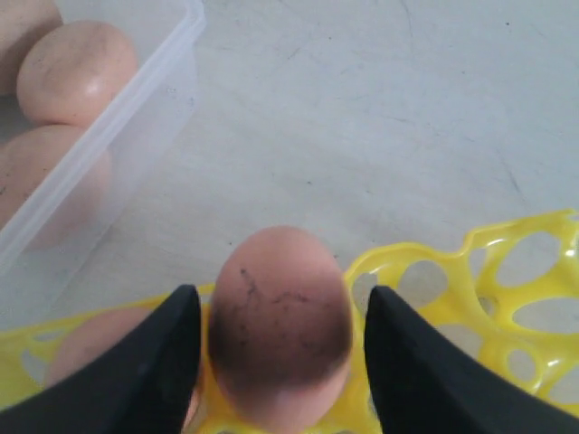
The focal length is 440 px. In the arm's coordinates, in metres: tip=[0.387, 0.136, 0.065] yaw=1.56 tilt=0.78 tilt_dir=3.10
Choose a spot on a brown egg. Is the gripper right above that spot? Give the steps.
Brown egg: pixel (279, 316)
Where the gripper would land: (285, 316)
Error right in the image: about -0.002 m
Error up in the image: about -0.003 m
Image right, in the arm's axes = (cos(yaw), sin(yaw)) = (cos(1.56), sin(1.56)) = (0.011, 1.000)
Image up, in the arm's axes = (-sin(yaw), cos(yaw)) = (-1.000, 0.011)
Move = error right * image right + error up * image up = -0.002 * (0.011, 1.000) + (-0.003) * (-1.000, 0.011) = (0.003, -0.002) m
New position = tip + move = (0.387, 0.136) + (0.003, -0.002) = (0.390, 0.134) m
Length of the move = sqrt(0.003^2 + (-0.002)^2) = 0.004 m
Lined up (within 0.02 m)? 0.004 < 0.02, so yes
